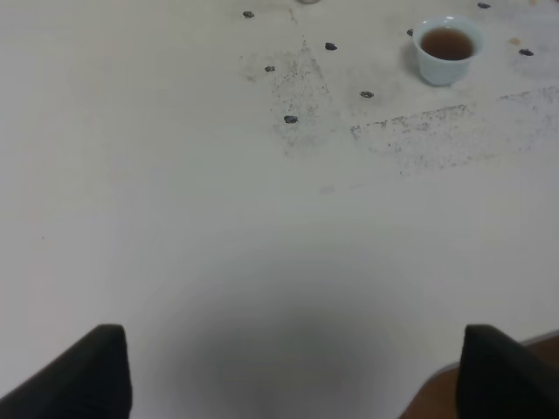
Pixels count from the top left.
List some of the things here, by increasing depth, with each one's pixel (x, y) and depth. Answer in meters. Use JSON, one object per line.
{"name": "black seed", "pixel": [289, 120], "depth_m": 0.433}
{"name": "white tea cup", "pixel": [437, 72], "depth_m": 0.433}

